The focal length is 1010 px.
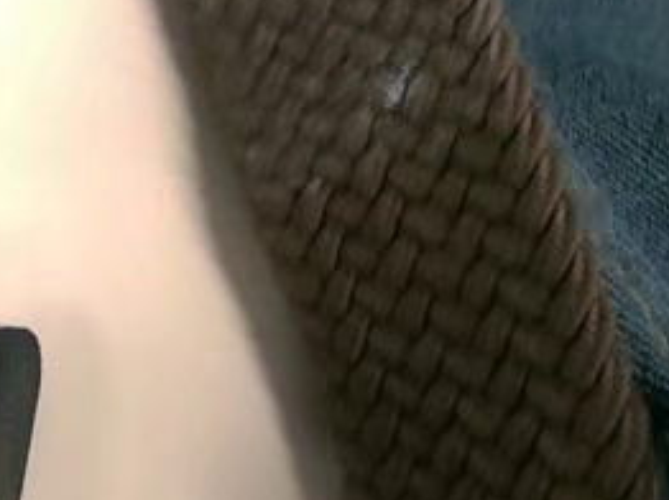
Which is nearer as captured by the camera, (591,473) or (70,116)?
(591,473)

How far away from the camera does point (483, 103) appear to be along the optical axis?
3.72 inches

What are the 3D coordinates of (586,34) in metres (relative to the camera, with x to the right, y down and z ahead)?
(0.031, -0.027, 0.126)

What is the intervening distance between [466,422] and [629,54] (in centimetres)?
6.1

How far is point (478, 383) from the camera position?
3.52 inches

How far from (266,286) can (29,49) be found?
0.040 meters

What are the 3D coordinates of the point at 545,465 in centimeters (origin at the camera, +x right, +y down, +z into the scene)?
(1.8, 1.9, 8.6)

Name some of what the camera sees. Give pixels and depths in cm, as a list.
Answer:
- belt [455, 363]: 9.1 cm

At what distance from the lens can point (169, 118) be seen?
0.103 metres

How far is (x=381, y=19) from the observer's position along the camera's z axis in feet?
0.324

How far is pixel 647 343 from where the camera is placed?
93mm

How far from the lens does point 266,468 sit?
0.341 feet

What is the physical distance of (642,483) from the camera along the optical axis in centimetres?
8.1

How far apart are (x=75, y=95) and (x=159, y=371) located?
0.033m

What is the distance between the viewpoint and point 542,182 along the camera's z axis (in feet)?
0.299
